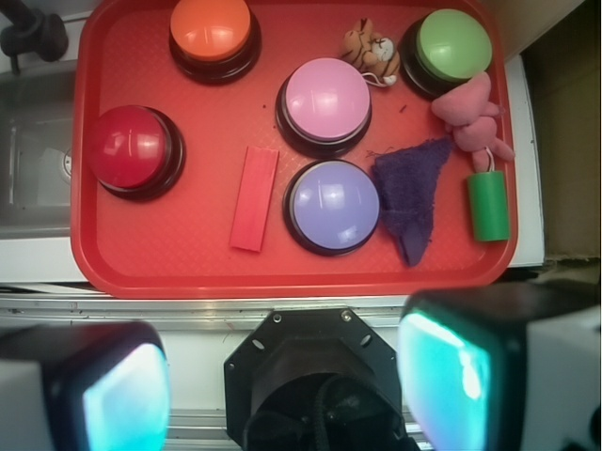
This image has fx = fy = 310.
The distance from the purple cloth at (410,193) to the small tiger toy at (373,49) is 5 inches.
Relative to the camera, pixel (205,197) sits at a depth of 11 inches.
The z-distance from the camera to the purple cloth at (410,193) is 11 inches.
The distance between the lens and pixel (593,254) is 10 inches.
From where the picture was taken, the block at (257,197) is about 11 inches away.
